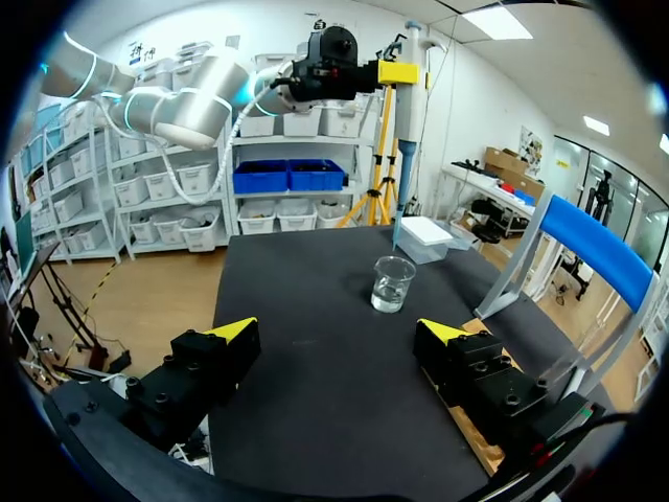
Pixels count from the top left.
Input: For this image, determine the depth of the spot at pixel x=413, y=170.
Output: about 244 centimetres
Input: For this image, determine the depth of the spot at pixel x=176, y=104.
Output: about 20 centimetres
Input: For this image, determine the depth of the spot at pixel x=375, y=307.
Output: about 38 centimetres
